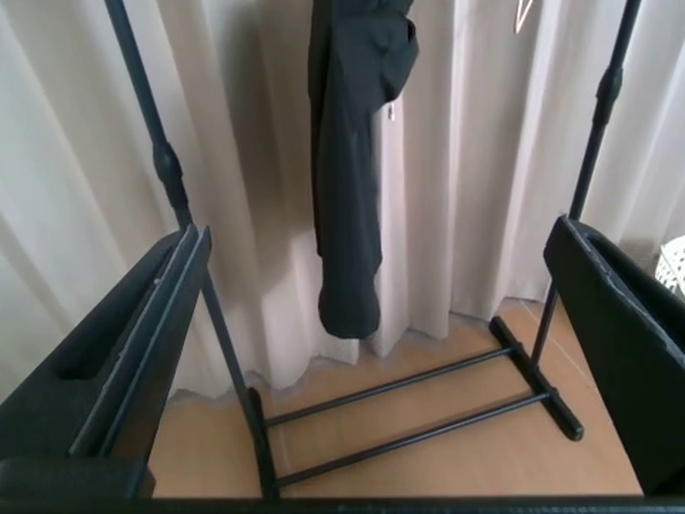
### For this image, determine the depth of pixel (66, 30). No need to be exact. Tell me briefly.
That's 70 centimetres.

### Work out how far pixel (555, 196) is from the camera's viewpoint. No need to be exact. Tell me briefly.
Around 124 centimetres.

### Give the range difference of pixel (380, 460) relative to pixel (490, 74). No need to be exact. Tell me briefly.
17 centimetres more distance.

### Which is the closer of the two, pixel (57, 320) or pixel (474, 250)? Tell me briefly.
Pretty sure it's pixel (57, 320).

